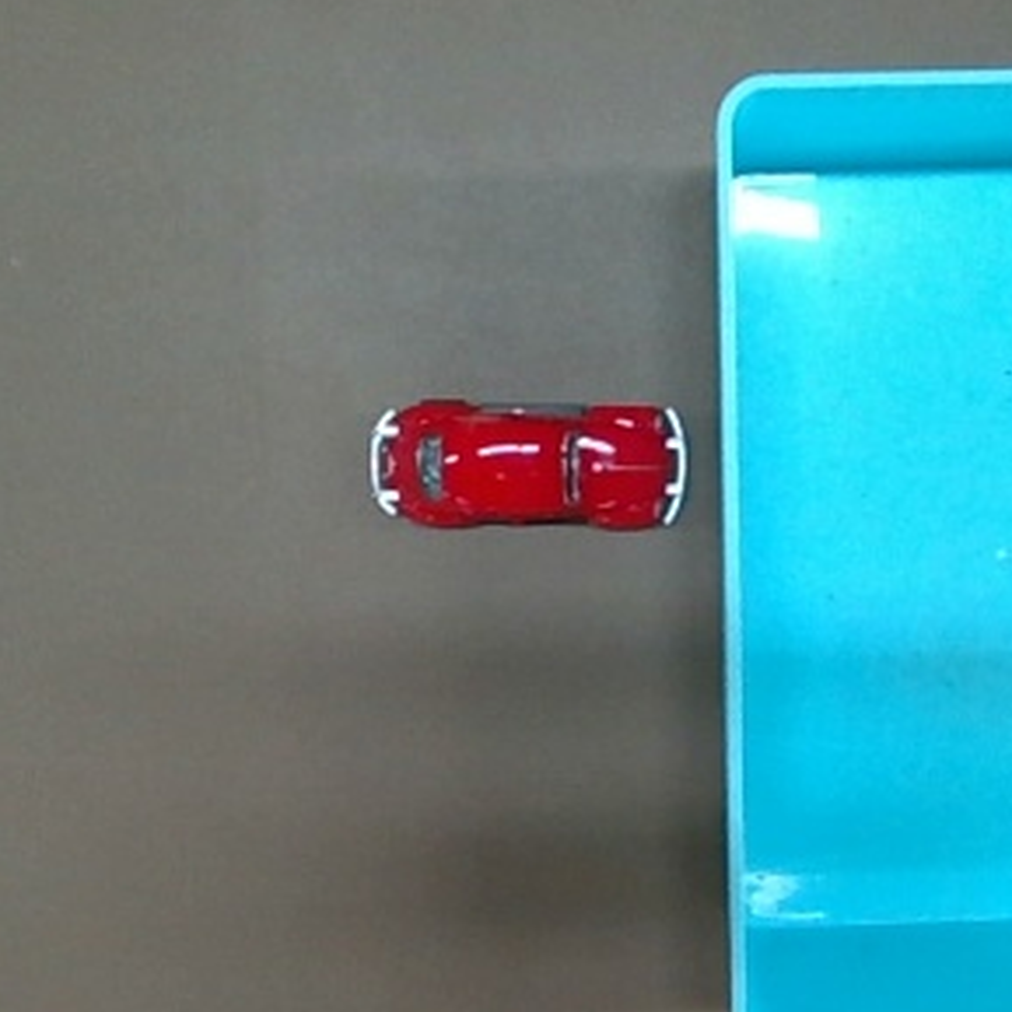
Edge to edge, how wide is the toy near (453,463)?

4.3 centimeters.

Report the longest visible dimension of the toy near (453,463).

11.5 centimeters.

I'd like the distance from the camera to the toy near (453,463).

47.9 centimeters.

